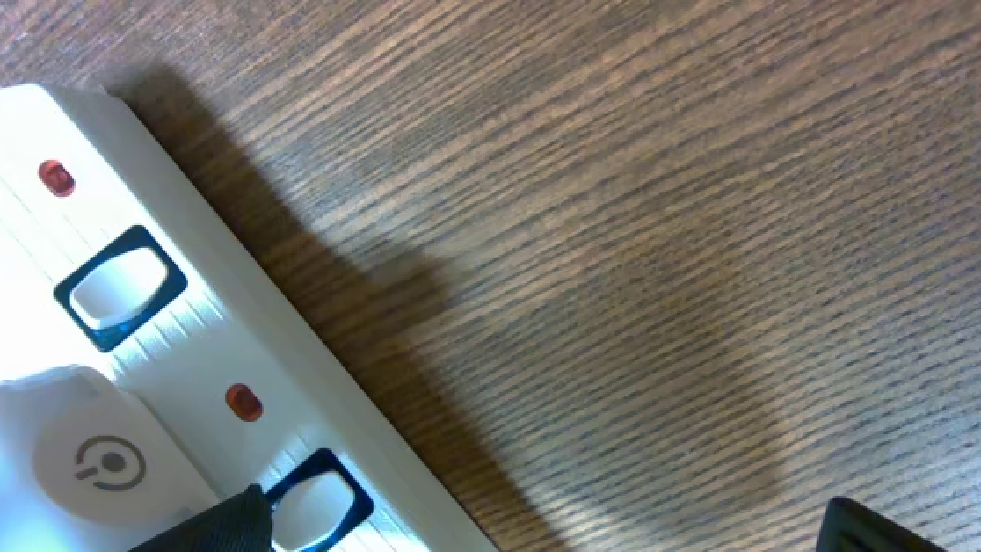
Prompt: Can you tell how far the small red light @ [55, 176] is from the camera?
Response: Roughly 0.107 meters.

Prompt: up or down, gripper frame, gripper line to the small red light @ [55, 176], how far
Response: 0.050 meters up.

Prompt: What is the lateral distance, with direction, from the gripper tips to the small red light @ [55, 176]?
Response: 0.093 meters left.

